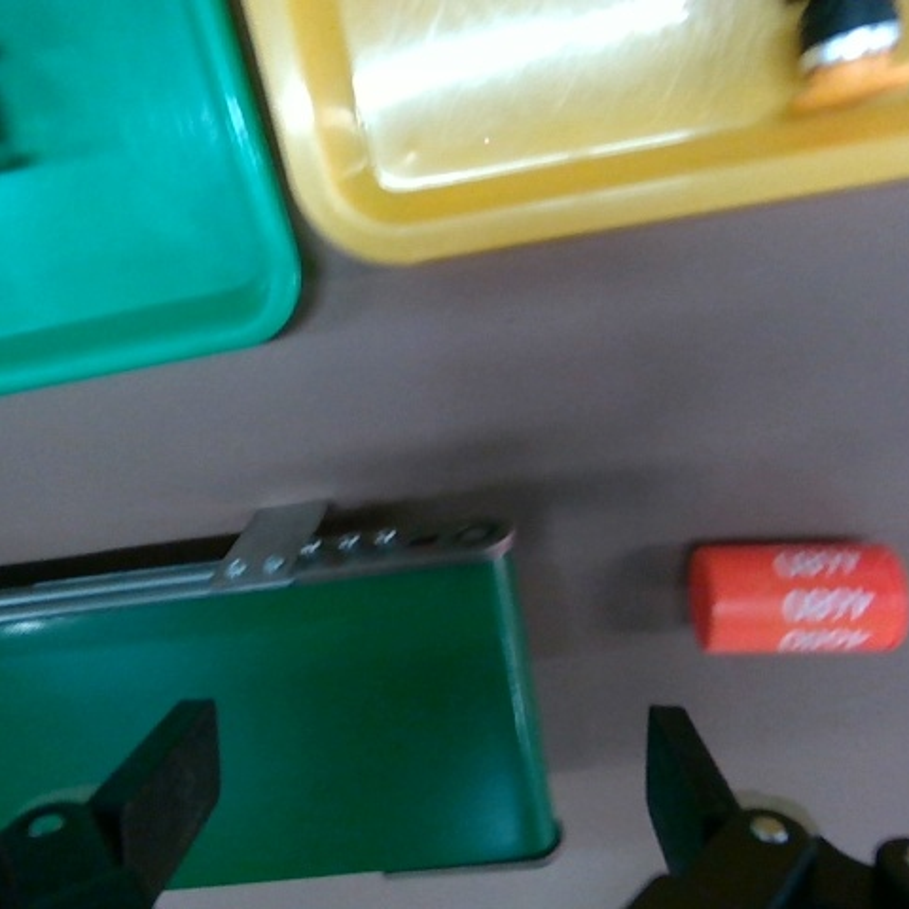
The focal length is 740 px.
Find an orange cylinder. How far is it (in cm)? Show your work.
Pixel: (792, 597)
Opposite edges: (799, 544), (799, 652)
Size in the image = 652 − 544 = 108 px
Physical size ≈ 4.5 cm
Distance = focal length × physical size / size in the image = 740 × 4.5 / 108 = 30.8 cm
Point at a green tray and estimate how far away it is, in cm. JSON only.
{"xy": [131, 247], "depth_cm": 29.3}
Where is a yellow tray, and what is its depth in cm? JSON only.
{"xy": [447, 127], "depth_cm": 27.5}
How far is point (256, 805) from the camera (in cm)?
30.9
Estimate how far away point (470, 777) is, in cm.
30.3
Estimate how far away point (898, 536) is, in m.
0.33
